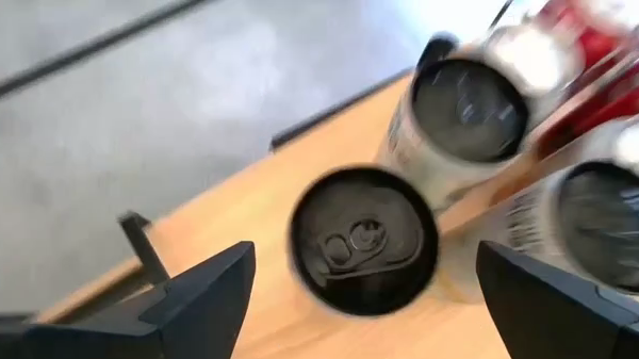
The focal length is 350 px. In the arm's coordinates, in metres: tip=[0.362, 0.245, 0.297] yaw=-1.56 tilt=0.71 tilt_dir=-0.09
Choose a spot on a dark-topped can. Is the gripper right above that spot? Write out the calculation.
Dark-topped can: at (361, 254)
Going straight down, the gripper lands at: (356, 260)
Error right in the image ≈ 0.002 m
Error up in the image ≈ 0.002 m
Image right, in the arm's axes = (cos(yaw), sin(yaw)) = (cos(-1.56), sin(-1.56)) = (0.011, -1.000)
Image up, in the arm's axes = (-sin(yaw), cos(yaw)) = (1.000, 0.011)
Move = error right × image right + error up × image up = 0.002 × (0.011, -1.000) + 0.002 × (1.000, 0.011) = (0.002, -0.002) m
Target = tip + move = (0.362, 0.245) + (0.002, -0.002) = (0.364, 0.243) m
Distance to move = √(0.002² + (-0.002)²) = 0.003 m
Lined up (within 0.02 m)? 0.003 < 0.02, so yes
